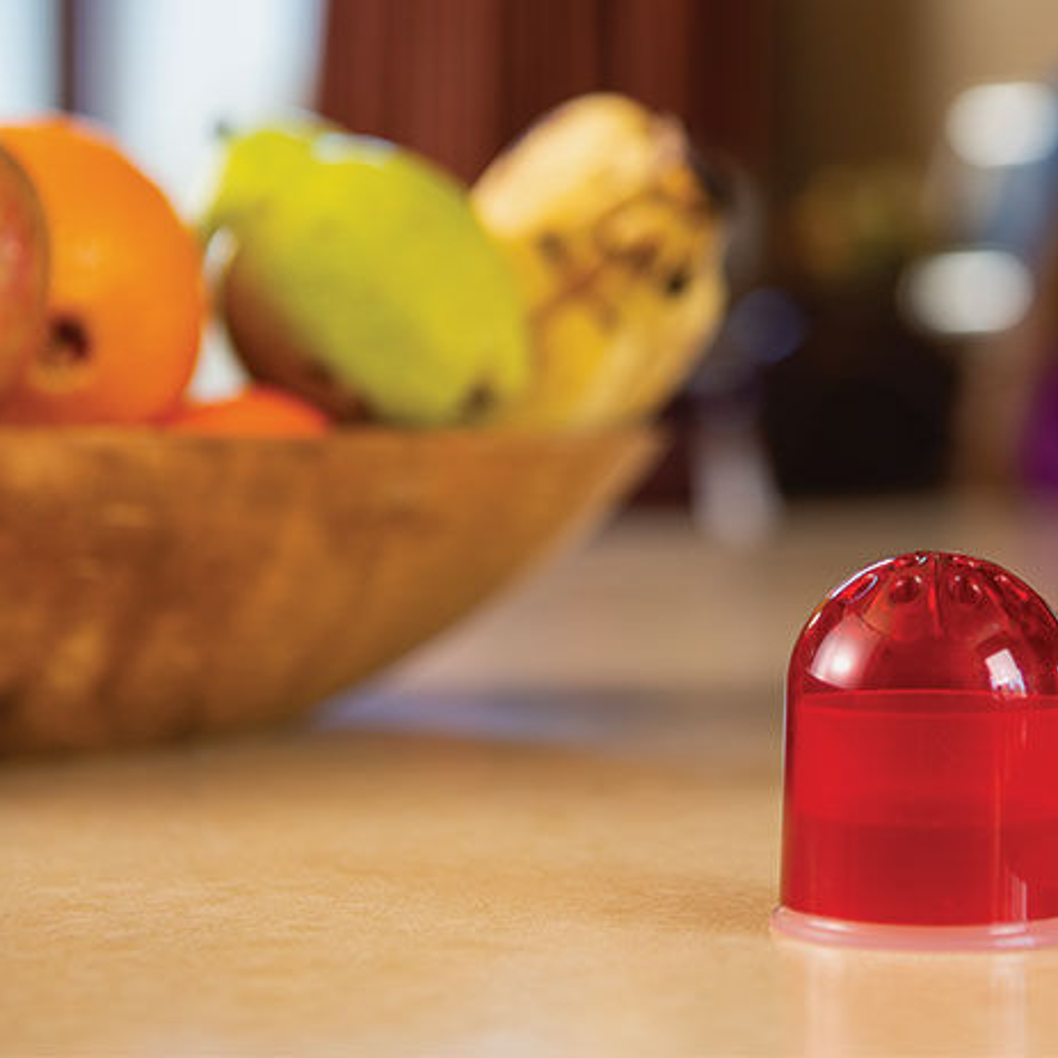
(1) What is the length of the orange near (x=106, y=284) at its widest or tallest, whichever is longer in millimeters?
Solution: 71 mm
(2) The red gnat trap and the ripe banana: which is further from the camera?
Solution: the ripe banana
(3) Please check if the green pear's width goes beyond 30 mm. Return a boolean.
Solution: true
